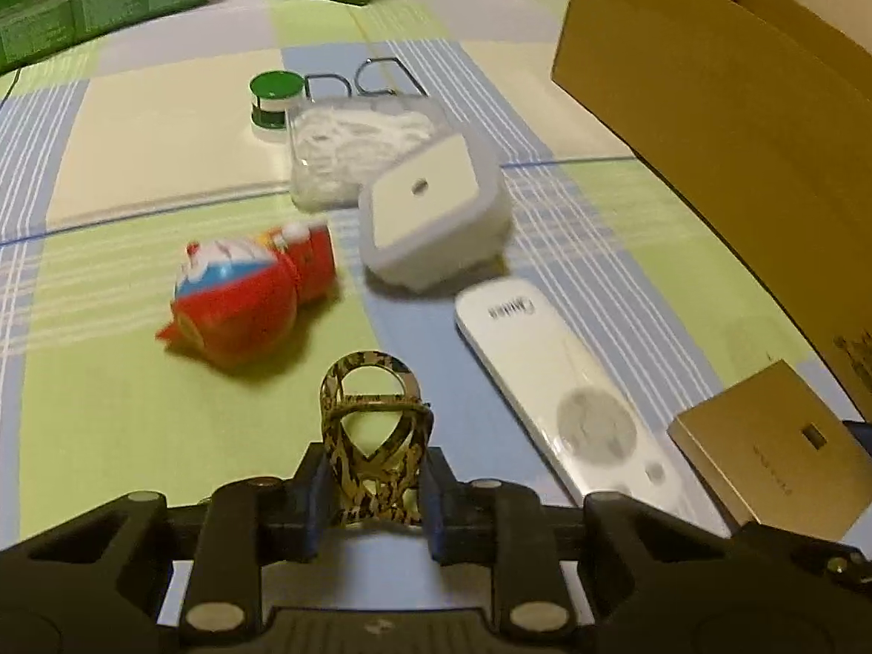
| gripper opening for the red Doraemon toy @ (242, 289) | 1.6 inches |
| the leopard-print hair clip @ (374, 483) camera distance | 5.8 inches |
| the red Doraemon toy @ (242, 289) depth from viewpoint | 6.9 inches |
